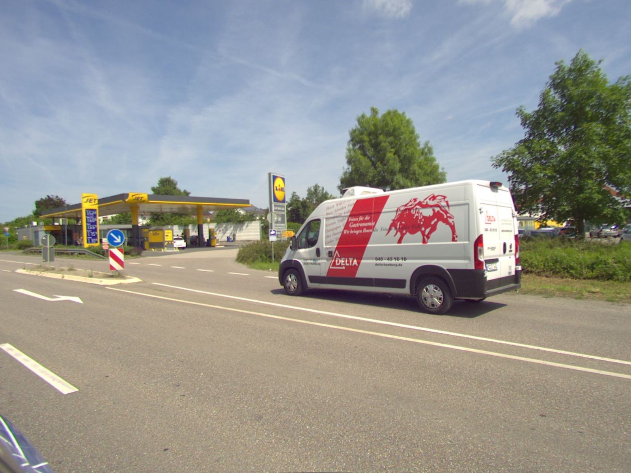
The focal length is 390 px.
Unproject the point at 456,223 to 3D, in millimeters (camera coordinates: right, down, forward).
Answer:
(2558, -224, 7113)

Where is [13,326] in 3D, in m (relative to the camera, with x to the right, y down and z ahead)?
(-5.49, 1.59, 7.23)

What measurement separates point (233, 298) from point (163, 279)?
6.99 m

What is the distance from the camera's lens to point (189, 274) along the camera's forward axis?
1831 cm

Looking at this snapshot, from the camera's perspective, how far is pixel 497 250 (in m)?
6.60

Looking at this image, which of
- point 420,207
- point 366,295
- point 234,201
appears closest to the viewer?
point 420,207

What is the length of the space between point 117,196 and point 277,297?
121 feet

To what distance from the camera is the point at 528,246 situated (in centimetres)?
625

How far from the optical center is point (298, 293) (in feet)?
35.5

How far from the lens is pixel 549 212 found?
23.3ft

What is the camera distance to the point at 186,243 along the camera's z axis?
55.5 m

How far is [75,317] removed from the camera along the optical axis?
7.97 metres

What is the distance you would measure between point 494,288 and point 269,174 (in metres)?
23.1

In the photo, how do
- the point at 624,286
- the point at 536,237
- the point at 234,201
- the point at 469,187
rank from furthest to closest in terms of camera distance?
the point at 234,201 → the point at 624,286 → the point at 469,187 → the point at 536,237

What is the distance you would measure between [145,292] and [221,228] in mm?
57530

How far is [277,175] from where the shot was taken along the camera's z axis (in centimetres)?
2913

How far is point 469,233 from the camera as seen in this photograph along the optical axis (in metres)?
6.95

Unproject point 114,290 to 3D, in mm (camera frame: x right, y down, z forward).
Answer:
(-6121, 1613, 12092)

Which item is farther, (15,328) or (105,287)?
(105,287)

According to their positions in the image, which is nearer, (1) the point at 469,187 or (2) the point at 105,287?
(1) the point at 469,187

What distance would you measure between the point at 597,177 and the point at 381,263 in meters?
17.3

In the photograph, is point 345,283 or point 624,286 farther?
point 624,286

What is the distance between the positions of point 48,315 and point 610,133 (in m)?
21.7
